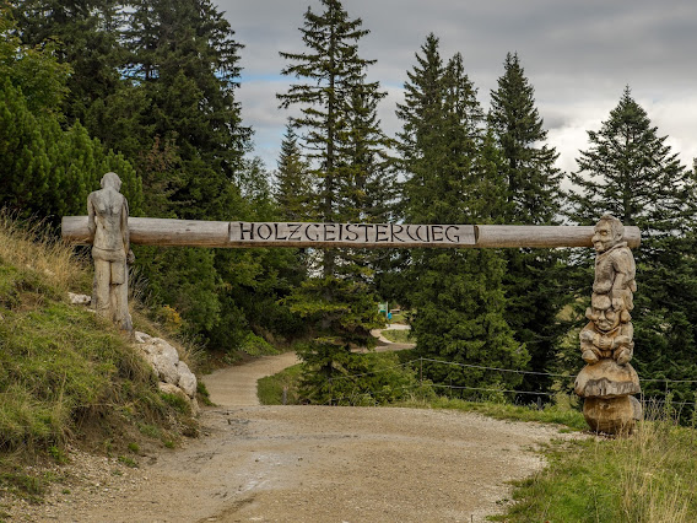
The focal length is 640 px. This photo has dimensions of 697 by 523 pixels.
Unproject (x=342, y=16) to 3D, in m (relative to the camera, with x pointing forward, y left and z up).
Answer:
(22.87, 0.20, 8.79)

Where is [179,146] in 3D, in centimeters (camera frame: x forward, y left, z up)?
(2853, 756, 514)

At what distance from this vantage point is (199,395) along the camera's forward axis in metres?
12.9

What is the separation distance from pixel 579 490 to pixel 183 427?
5439 mm

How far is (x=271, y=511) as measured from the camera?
5.88 meters

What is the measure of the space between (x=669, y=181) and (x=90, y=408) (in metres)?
24.8

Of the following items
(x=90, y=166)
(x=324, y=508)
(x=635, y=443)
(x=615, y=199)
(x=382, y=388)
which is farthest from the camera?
(x=615, y=199)

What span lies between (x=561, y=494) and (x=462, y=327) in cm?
1706

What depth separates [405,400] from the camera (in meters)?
14.5

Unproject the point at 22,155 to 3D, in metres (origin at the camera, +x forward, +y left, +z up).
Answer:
(12.29, 6.28, 2.05)

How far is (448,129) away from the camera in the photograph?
84.2ft

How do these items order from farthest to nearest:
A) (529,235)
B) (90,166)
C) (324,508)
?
(90,166) → (529,235) → (324,508)

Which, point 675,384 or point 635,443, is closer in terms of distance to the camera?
point 635,443

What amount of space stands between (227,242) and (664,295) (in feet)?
64.6

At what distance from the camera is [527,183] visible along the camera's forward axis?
2939 cm

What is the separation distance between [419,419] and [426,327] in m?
13.6

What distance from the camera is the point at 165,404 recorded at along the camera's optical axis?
918 cm

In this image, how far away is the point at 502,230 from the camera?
35.3 feet

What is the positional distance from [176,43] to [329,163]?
13119mm

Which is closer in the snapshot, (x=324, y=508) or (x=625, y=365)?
(x=324, y=508)

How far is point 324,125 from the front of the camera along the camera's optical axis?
74.5 ft

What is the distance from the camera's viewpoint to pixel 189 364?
12.2 meters

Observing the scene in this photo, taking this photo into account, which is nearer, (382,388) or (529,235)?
(529,235)
